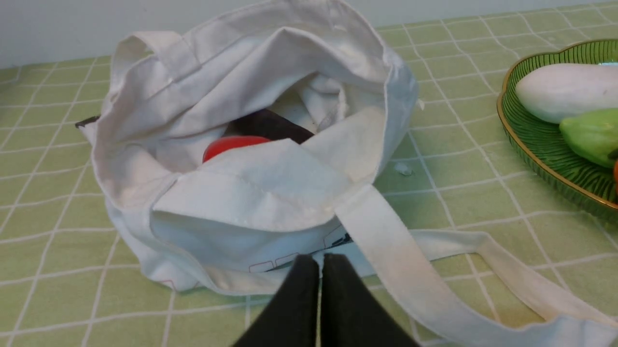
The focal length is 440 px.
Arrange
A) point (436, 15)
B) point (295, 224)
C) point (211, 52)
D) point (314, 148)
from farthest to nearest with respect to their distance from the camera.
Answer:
point (436, 15)
point (211, 52)
point (314, 148)
point (295, 224)

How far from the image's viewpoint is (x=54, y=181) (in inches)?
13.04

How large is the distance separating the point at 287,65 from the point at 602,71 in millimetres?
236

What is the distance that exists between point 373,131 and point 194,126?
0.418ft

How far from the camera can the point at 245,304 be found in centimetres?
24.5

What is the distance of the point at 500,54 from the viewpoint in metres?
0.444

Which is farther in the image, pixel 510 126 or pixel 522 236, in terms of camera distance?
pixel 510 126

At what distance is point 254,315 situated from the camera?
0.239 m

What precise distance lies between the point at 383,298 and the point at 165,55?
0.724 ft

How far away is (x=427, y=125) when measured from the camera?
0.364 m

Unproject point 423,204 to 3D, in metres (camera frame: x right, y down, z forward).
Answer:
(0.076, 0.017, 0.297)

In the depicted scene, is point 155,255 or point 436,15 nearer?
point 155,255

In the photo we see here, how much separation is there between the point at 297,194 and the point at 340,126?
0.259ft

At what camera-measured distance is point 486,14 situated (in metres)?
0.517

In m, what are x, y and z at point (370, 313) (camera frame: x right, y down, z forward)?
(0.012, 0.026, 0.085)

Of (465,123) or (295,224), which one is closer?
(295,224)

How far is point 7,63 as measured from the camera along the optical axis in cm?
47.5

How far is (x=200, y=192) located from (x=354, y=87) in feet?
0.498

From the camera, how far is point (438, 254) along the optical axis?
0.261 meters

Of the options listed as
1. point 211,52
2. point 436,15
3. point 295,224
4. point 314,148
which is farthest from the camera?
point 436,15

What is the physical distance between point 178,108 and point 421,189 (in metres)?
0.180

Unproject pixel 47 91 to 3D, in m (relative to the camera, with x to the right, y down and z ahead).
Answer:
(-0.260, -0.086, 0.432)

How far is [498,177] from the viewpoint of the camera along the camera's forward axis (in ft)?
1.027
